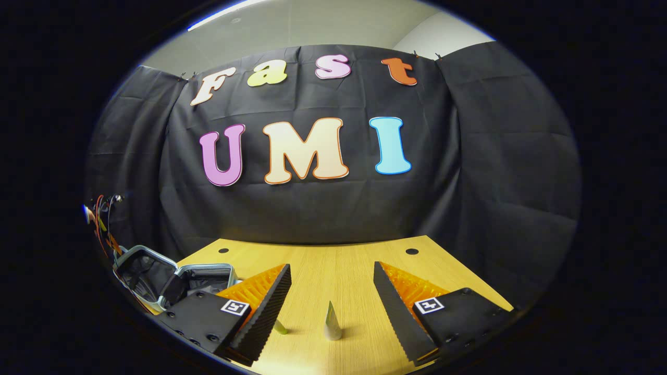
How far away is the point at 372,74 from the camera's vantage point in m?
0.750

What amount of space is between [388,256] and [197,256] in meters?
0.866

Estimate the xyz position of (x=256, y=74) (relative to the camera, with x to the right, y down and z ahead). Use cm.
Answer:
(-49.5, -86.9, 74.7)

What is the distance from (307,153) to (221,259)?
2.188 feet

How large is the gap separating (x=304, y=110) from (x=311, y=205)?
0.536 meters

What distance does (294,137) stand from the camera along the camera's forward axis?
73.7 centimetres

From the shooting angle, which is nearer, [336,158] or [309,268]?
[309,268]

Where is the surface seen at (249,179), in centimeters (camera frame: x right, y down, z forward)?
(-39.8, -6.6, 73.3)

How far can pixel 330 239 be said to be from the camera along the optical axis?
764mm

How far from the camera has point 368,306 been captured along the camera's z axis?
14.18 inches

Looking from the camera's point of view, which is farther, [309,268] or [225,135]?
[225,135]

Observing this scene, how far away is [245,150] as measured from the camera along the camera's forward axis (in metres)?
0.731

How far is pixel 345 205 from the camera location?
74.9 centimetres

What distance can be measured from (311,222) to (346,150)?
1.338 feet

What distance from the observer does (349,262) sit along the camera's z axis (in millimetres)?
606

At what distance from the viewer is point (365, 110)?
751 mm

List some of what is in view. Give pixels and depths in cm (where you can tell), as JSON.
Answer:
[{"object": "pale tube", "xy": [331, 324]}, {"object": "wooden worktop", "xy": [334, 271], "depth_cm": 55.2}]
